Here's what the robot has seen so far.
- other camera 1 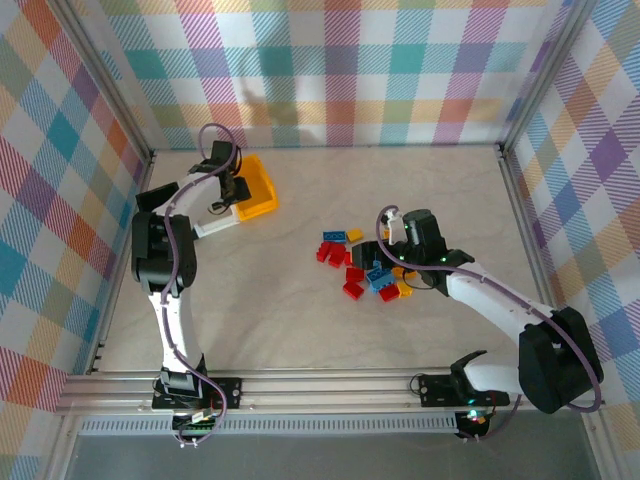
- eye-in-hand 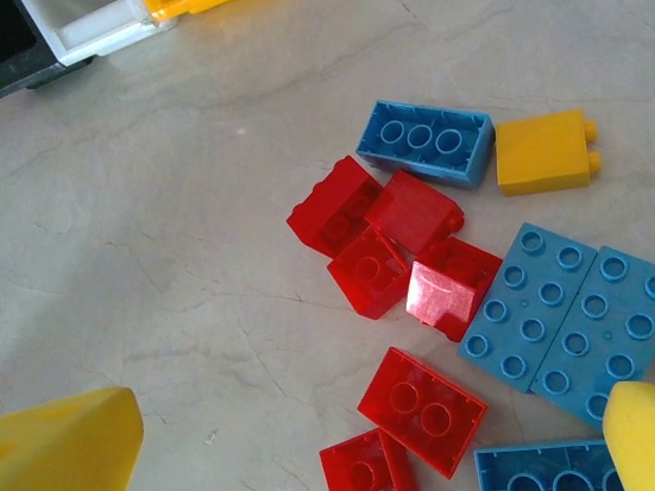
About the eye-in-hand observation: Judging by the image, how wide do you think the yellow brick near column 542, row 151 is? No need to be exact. about 38 mm
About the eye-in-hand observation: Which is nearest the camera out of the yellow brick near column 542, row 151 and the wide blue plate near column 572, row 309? the wide blue plate
